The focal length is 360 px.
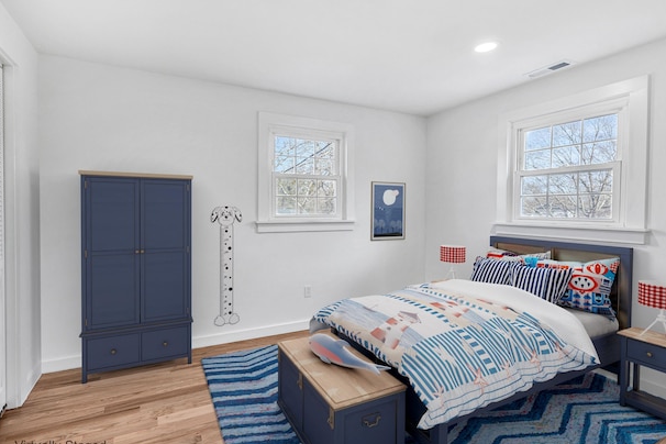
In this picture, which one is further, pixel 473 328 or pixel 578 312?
pixel 578 312

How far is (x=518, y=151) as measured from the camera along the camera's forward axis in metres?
3.65

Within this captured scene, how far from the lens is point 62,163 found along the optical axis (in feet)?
9.49

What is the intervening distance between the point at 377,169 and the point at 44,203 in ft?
10.6

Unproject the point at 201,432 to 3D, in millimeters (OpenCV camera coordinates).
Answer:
(-789, 1265, 2147)

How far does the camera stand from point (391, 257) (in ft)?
14.8

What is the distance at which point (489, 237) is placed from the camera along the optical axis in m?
3.85

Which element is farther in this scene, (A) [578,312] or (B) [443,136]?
(B) [443,136]

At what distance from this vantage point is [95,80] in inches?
118

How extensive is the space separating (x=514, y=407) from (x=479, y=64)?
2.64 metres

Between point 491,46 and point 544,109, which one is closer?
point 491,46

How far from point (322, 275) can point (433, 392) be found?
2415 millimetres

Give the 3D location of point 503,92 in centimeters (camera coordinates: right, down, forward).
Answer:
(173, -131, 369)

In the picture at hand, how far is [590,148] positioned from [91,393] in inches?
173

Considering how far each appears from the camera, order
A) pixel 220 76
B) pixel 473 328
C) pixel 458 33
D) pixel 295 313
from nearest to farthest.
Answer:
pixel 473 328, pixel 458 33, pixel 220 76, pixel 295 313

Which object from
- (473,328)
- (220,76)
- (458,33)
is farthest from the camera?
(220,76)

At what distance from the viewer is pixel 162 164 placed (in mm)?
3236

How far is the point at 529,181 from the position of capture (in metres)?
3.60

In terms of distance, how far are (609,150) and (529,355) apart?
6.42 feet

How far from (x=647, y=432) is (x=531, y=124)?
2.57 m

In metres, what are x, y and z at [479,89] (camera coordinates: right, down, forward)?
(1.47, -1.32, 3.63)

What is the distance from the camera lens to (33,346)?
2725mm

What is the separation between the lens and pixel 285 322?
3.86 metres
